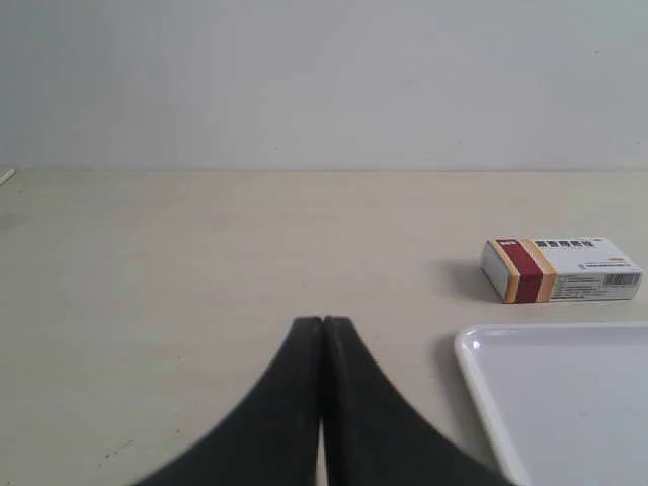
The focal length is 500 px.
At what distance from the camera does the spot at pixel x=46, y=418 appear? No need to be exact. 33 centimetres
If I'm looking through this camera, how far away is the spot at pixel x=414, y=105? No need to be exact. 64 centimetres
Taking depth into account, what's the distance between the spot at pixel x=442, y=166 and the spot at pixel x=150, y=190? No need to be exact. 39 centimetres
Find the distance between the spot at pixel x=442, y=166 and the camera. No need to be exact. 69 centimetres
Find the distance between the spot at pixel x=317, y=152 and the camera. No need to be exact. 67 centimetres
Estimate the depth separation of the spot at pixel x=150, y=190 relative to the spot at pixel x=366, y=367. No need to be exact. 53 centimetres
